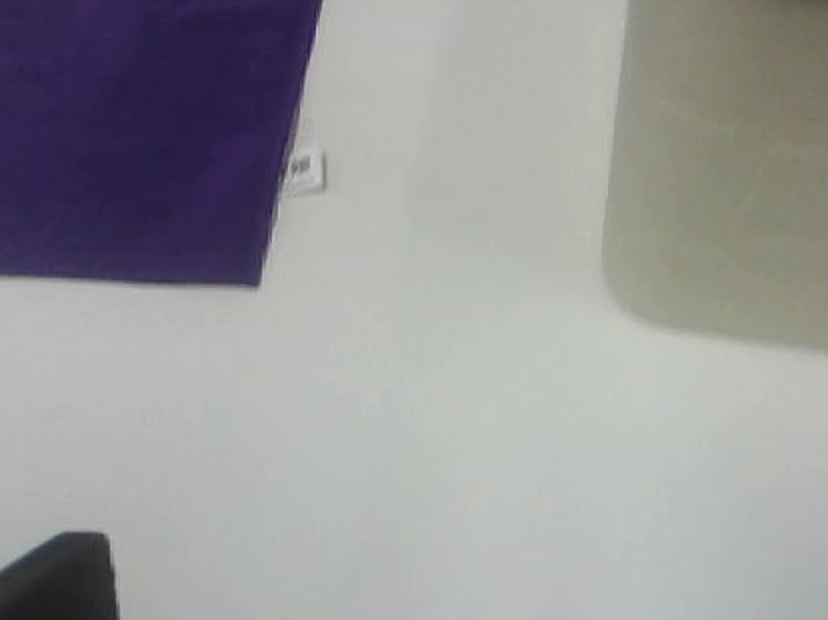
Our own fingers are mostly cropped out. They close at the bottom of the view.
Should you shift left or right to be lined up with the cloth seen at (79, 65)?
left
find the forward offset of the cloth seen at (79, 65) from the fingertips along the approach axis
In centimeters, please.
40.0
